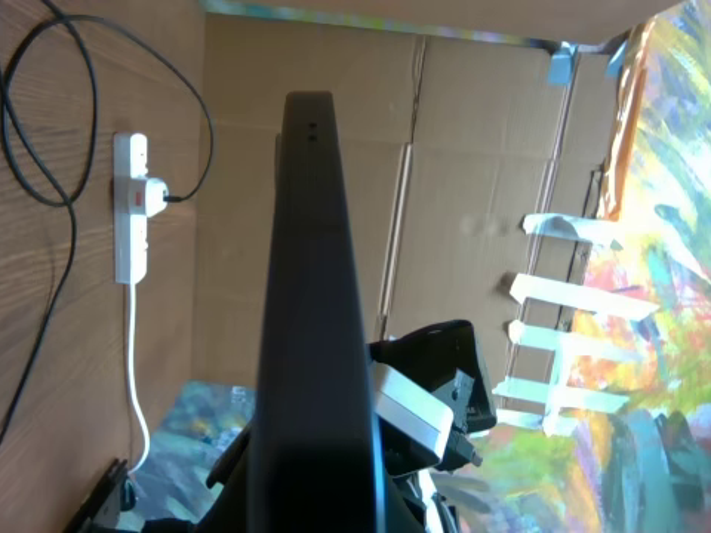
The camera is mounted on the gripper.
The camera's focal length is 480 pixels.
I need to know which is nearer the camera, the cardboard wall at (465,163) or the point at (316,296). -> the point at (316,296)
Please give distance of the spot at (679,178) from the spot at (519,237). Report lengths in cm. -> 35 centimetres
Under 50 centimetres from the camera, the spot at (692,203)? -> nope
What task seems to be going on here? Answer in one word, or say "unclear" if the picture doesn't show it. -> Unclear
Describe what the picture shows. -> A long black object stands in front of cardboard panels, with a white power strip and a looped black cable on a wood-grain surface to the left and strips of tape over a colourful painted surface to the right.
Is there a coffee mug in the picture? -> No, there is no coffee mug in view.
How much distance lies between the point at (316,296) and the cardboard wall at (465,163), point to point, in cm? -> 100 centimetres
